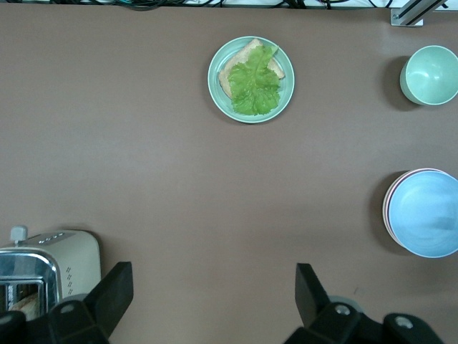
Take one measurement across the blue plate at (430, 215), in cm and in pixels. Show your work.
Physical size ≈ 19.9 cm
Opposite edges: (420, 169), (420, 256)
Size in pixels = 256 − 169 = 87 px
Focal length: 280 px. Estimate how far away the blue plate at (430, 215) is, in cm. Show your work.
Distance from the camera = focal length × physical size / size in pixels = 280 × 19.9 / 87 = 64.0 cm
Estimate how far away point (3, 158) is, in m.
0.62
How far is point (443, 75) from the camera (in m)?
0.63
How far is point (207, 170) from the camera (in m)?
0.64
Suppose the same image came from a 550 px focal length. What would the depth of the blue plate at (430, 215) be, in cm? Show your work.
Distance from the camera = focal length × physical size / size in pixels = 550 × 19.9 / 87 = 125.8 cm
